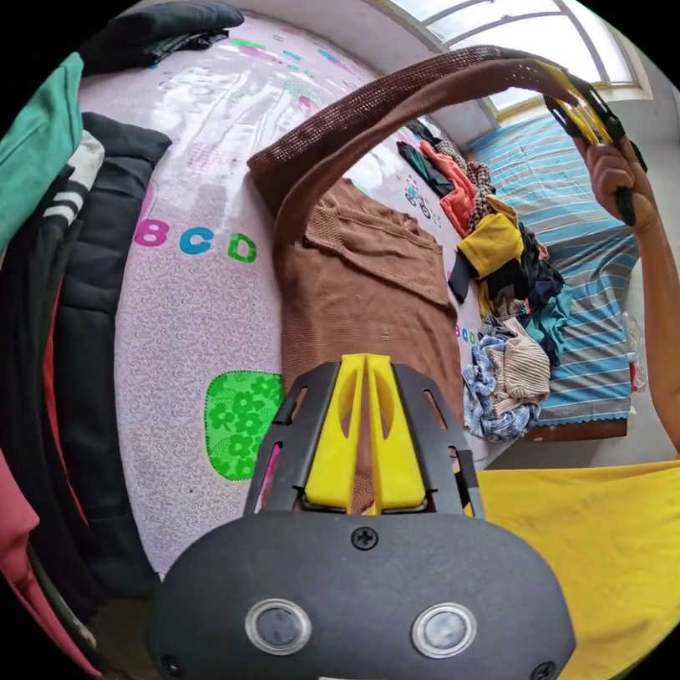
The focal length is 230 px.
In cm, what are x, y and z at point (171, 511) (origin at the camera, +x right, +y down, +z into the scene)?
(-17.7, 16.7, 16.2)

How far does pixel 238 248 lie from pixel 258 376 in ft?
0.530

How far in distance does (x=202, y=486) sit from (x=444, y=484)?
0.242 meters

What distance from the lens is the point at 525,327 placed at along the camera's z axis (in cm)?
86.4

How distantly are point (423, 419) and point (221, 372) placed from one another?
21.8cm

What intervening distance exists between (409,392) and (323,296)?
262 mm

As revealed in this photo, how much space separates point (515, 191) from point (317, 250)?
1503 millimetres

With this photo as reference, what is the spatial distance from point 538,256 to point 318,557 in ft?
4.322

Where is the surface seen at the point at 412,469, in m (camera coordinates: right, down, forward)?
(0.022, 0.040, 0.065)

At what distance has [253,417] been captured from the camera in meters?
0.241

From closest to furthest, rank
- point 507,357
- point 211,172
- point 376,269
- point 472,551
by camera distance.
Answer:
1. point 472,551
2. point 211,172
3. point 376,269
4. point 507,357

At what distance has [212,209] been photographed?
0.262m

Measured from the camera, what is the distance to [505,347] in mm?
642

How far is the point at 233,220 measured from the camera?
0.909 ft

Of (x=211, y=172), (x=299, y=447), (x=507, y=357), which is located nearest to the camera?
(x=299, y=447)

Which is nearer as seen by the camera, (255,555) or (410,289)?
(255,555)

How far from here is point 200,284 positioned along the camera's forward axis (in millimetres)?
239

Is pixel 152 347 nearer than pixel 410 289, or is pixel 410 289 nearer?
pixel 152 347

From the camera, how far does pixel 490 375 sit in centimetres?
60.3

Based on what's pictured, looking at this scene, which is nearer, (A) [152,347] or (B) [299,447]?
(B) [299,447]

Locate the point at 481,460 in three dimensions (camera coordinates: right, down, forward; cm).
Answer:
(43.1, 36.2, 57.3)

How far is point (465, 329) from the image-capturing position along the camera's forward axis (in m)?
0.643

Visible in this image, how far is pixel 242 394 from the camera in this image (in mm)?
240
